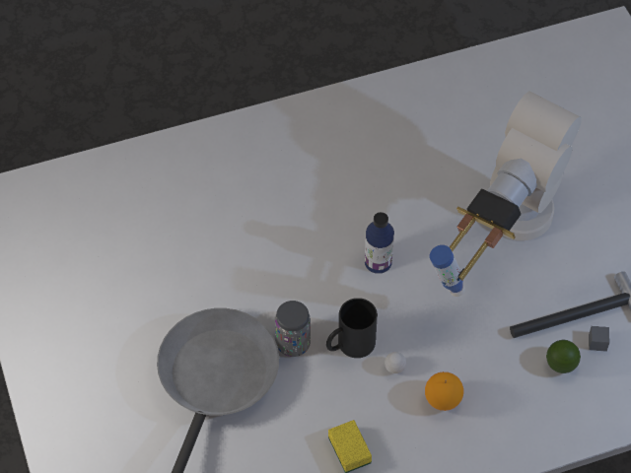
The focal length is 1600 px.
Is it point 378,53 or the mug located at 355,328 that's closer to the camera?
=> The mug located at 355,328.
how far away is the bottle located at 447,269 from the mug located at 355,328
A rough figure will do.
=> 0.3 metres.
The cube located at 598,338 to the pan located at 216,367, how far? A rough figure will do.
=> 0.8 metres.
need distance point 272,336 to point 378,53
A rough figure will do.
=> 1.4 metres.
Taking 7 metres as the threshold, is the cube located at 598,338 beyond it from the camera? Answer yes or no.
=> No.
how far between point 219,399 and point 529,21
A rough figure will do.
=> 1.8 metres.
